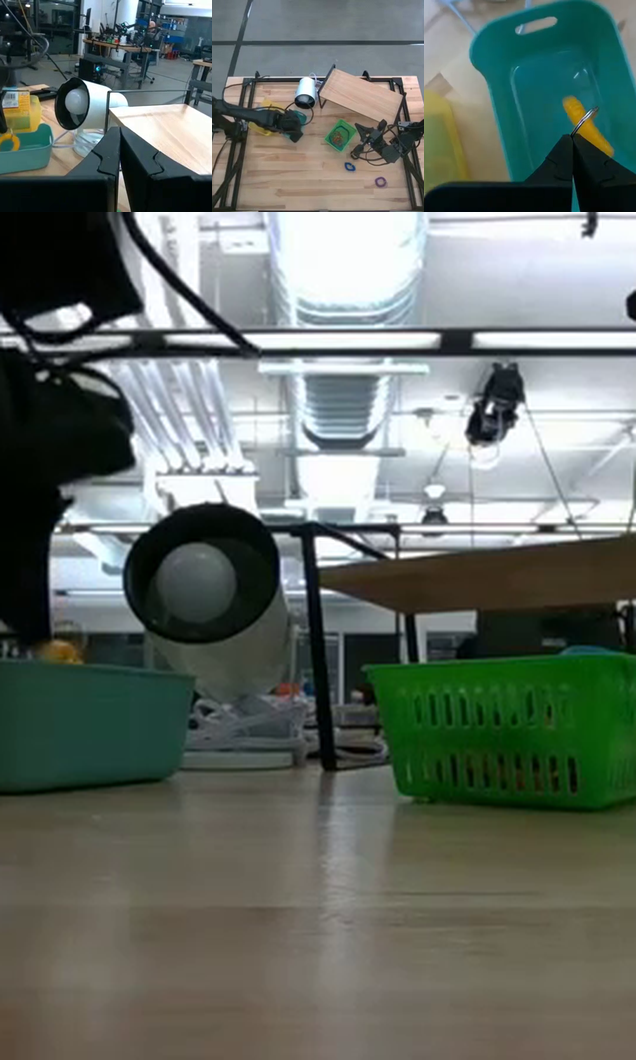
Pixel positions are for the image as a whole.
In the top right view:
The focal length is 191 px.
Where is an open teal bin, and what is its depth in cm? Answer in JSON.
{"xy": [559, 88], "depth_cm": 18.4}
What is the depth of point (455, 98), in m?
0.191
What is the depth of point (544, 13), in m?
0.138
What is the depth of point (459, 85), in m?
0.191
